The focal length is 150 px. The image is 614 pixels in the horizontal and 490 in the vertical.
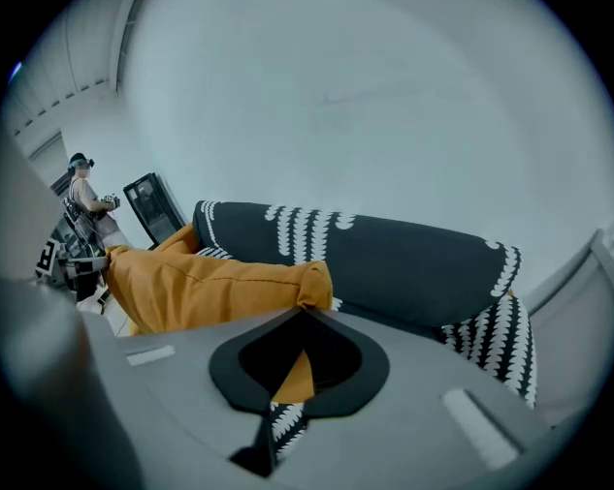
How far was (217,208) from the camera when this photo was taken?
2.334 ft

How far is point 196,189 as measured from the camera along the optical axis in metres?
0.82

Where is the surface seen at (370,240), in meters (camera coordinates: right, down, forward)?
(0.171, -0.011, 0.379)

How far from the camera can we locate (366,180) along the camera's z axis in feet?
1.16

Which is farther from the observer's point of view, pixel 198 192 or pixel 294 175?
pixel 198 192

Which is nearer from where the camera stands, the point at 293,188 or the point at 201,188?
the point at 293,188

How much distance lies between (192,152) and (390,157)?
95.4cm

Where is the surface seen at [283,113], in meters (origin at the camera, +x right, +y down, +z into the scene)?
(-0.066, -0.372, 0.326)

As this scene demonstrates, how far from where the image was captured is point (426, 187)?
0.931 ft

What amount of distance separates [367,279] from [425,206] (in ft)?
0.86

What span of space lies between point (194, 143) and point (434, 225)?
1085mm

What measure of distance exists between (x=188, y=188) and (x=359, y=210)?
1.20 metres

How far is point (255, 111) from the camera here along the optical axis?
13.77 inches

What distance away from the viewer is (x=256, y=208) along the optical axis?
587 mm

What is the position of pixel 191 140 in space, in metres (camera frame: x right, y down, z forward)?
(-0.622, -0.556, 0.557)

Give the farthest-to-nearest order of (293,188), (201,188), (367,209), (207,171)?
(201,188)
(207,171)
(293,188)
(367,209)

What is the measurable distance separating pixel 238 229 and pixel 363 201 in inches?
22.27

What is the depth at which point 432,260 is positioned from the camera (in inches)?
12.24

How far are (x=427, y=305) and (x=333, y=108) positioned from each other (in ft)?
1.95

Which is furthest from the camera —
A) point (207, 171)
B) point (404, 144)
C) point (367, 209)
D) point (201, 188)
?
point (201, 188)

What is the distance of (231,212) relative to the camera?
0.66 m

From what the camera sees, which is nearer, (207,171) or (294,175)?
(294,175)

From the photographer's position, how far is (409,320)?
395 mm
